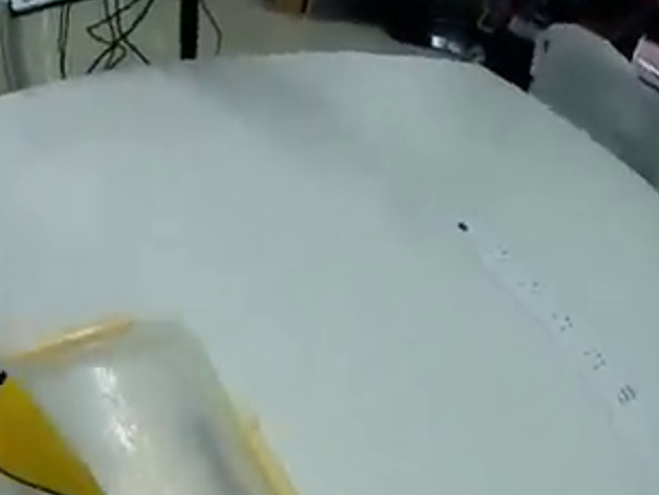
Taking depth into account, the spot at pixel 128,122 and the white table near 426,273 are 361 mm apart.
The white table near 426,273 has a depth from the camera of 357 mm.
The estimated depth of the spot at pixel 584,169 from the camera is 660 mm.
The distance between the lens and the spot at pixel 33,9 is 460 mm.
The spot at pixel 87,266 is at a depth of 290 mm.
In camera coordinates, the spot at pixel 128,122 has a depth of 473 mm.
The camera is separated from the spot at pixel 560,253 by 434 mm.
